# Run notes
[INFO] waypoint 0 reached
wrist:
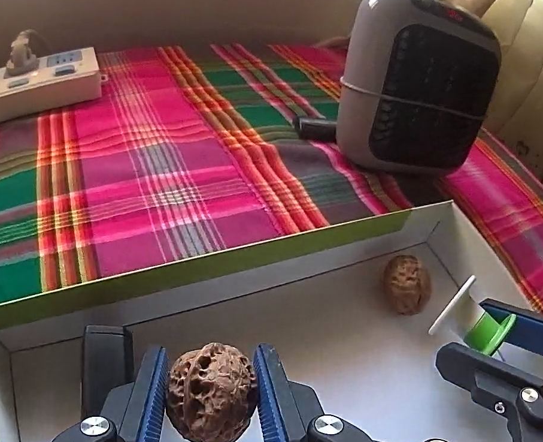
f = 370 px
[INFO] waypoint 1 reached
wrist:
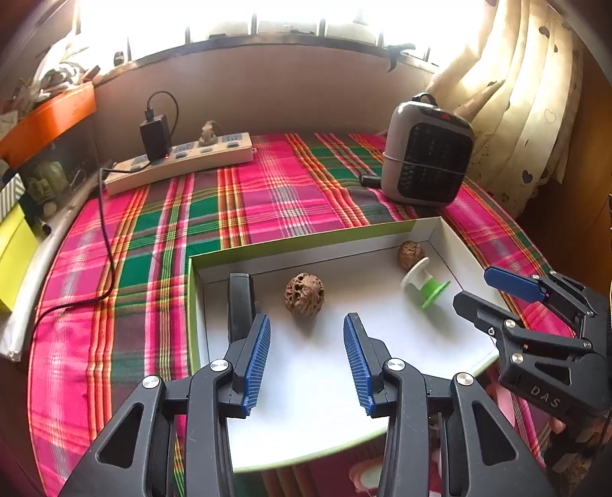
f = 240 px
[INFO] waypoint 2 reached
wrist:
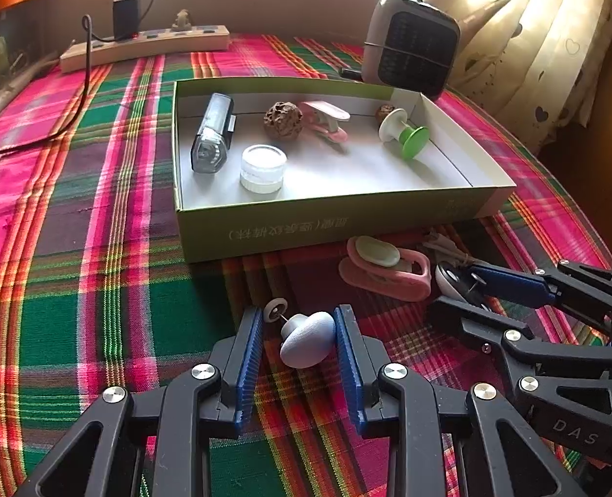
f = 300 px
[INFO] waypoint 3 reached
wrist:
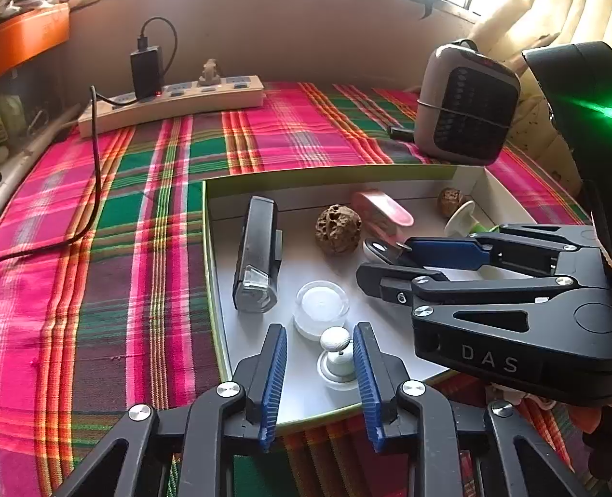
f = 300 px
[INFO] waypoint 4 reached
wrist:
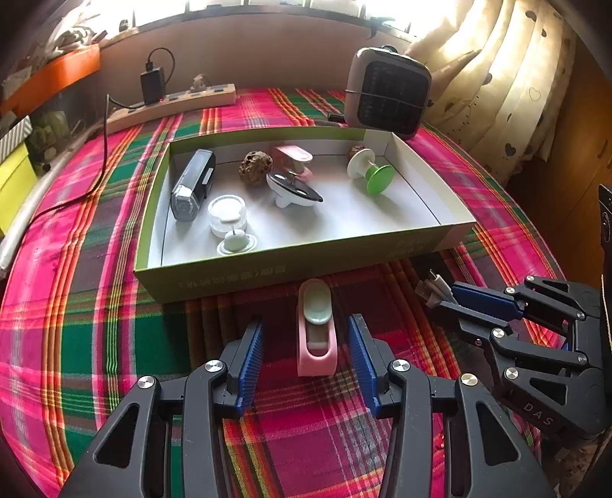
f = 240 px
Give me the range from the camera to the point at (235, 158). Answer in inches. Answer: 8.2 inches
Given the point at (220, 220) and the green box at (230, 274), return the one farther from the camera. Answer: The point at (220, 220)
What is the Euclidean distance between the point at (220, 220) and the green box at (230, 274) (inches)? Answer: 1.8 inches
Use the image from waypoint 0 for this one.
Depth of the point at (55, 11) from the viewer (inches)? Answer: 13.1 inches
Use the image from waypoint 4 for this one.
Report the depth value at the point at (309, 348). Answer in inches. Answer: 4.1 inches
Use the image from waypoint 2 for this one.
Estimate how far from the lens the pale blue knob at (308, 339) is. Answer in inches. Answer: 4.2 inches
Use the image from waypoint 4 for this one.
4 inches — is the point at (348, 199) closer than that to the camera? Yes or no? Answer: No
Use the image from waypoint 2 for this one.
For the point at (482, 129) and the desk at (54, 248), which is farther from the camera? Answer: The point at (482, 129)
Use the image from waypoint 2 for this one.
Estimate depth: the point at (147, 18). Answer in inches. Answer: 14.9 inches
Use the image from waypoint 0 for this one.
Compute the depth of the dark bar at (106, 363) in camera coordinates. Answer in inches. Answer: 4.2 inches
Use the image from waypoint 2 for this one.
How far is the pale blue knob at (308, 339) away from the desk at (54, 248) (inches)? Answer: 5.7 inches
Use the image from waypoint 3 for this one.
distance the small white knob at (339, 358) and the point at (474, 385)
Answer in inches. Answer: 3.4 inches
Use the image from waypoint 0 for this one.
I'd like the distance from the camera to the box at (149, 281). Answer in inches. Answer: 5.1 inches
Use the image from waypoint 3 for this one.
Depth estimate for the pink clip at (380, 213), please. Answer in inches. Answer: 7.3 inches
